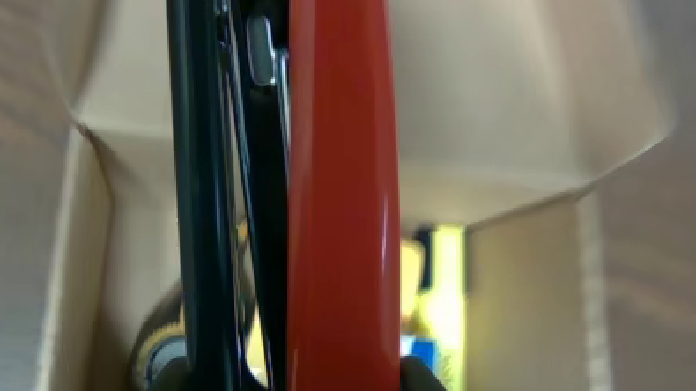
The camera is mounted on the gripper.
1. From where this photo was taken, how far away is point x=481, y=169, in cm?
21.5 cm.
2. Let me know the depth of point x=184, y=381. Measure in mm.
80 mm.
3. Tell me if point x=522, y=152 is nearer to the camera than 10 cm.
Nope.
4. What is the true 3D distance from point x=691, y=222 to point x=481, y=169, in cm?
23.4 cm.
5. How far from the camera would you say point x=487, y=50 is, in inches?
9.5 in.
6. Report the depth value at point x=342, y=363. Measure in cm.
7.5 cm.
